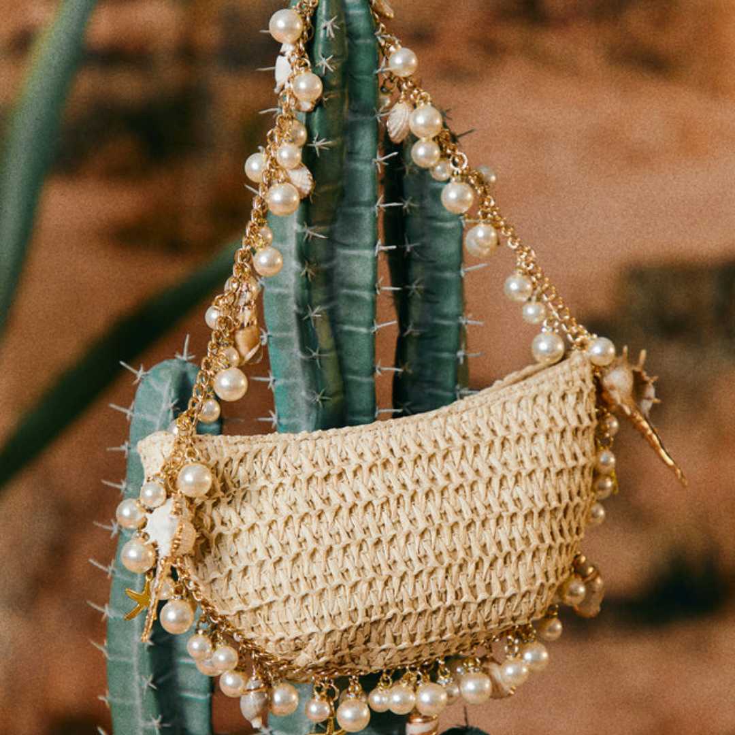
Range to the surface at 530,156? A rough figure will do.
Approximately 35 in

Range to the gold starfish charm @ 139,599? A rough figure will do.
Approximately 23 in

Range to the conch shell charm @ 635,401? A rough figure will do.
Approximately 27 in

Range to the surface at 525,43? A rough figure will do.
Approximately 34 in

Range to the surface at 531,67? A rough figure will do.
Approximately 34 in

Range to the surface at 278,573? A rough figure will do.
Approximately 24 in

